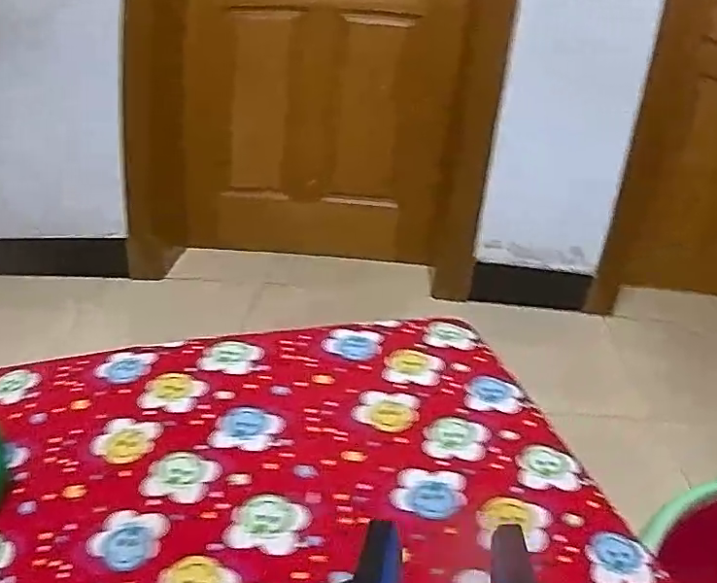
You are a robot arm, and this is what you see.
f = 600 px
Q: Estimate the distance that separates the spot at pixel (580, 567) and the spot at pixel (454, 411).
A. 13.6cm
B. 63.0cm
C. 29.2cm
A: A. 13.6cm
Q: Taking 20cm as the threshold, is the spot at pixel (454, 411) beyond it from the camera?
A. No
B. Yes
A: B. Yes
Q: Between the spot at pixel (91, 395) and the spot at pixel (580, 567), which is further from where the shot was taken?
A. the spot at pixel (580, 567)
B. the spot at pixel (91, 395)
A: B. the spot at pixel (91, 395)
